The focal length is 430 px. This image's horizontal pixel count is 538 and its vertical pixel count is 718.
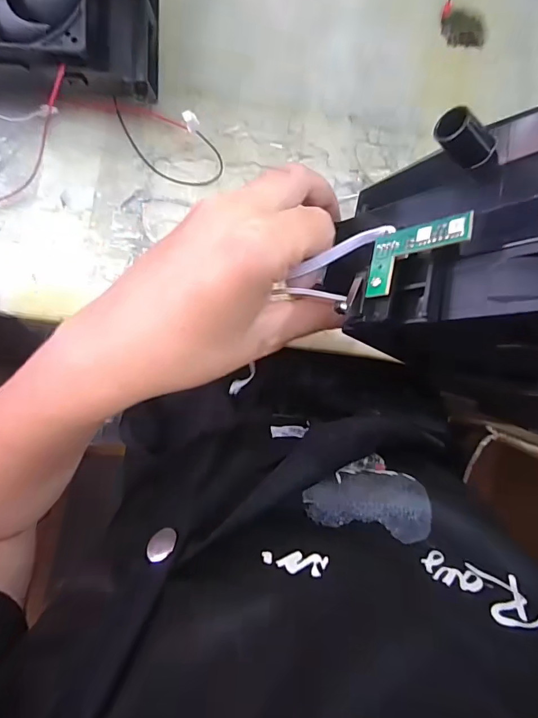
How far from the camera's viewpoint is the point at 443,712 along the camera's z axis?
0.173 metres

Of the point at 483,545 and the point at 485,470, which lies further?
the point at 485,470

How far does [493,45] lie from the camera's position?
0.371m

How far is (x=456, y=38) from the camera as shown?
36.7 centimetres

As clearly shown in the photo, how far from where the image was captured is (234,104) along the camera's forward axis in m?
0.366

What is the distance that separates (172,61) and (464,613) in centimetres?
44.0

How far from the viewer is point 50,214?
0.365 meters

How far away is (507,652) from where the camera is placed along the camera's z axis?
0.204m

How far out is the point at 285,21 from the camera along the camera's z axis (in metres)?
0.364

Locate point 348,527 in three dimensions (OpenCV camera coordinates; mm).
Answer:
(50, 99, 272)

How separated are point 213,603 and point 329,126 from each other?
365 mm

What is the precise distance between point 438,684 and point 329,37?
466 mm

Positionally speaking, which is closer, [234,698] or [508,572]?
[234,698]

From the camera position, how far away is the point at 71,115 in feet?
1.166

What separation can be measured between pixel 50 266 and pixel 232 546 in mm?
272

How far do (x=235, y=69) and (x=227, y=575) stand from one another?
38.8 centimetres

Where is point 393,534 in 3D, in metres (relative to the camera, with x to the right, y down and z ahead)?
(0.076, 0.103, 0.266)

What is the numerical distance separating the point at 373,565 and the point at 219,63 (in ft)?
1.320

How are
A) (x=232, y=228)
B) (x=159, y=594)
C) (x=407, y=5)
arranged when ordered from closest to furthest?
(x=232, y=228), (x=159, y=594), (x=407, y=5)

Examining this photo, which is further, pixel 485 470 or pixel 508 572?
pixel 485 470

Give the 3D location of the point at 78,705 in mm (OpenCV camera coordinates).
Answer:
(-73, 133, 195)

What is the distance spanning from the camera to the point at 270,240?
16.3 centimetres

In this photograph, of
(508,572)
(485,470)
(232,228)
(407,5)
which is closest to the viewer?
(232,228)
